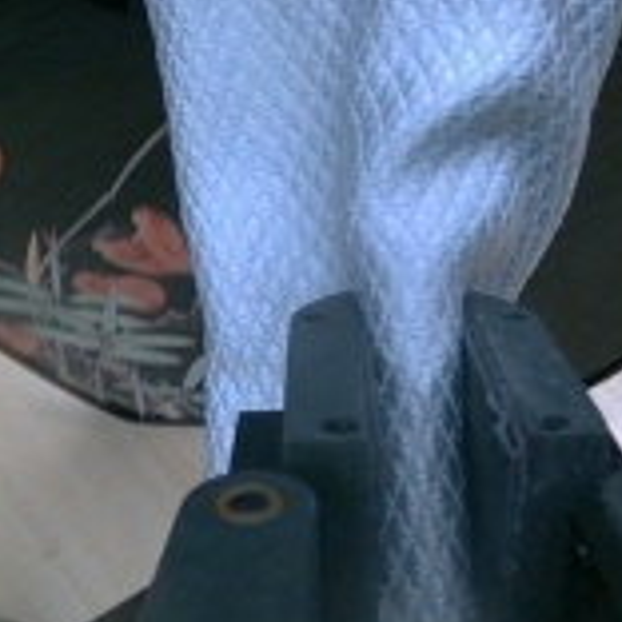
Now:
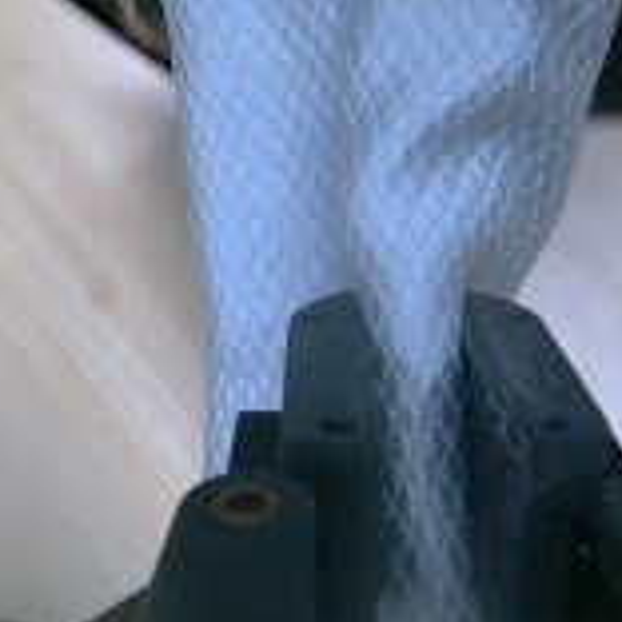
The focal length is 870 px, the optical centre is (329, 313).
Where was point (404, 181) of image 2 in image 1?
moved
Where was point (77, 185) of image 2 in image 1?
[35, 467]
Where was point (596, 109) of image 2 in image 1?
hidden
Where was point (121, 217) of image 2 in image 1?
[65, 491]
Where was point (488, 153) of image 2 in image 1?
moved
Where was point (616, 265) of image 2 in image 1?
hidden
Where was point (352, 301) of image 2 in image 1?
on the gripper
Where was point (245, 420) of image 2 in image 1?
on the gripper
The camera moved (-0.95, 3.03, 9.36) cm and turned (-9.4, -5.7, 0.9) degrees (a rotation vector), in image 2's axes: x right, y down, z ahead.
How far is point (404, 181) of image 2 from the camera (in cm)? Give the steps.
In image 1: it moved, so can't triangulate
Estimated depth ≈ 8.4 cm
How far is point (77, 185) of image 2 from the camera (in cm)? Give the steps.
In image 1: (35, 467)
Lens distortion: small
With the camera's turn undone = (35, 467) rotated by (9.4, 5.7, -0.9) degrees = (134, 324)
Parallax in y = 324 − 185 = 139 px
Pixels from centre = 324 − 313 = 11 px
Depth = (focal length × move down − pixels from centre × move ahead) / parallax = (870 × 3.03 − 11 × 9.36) / 139 = (2636.1 − 102.96) / 139 = 2533.14 / 139 = 18.2 cm
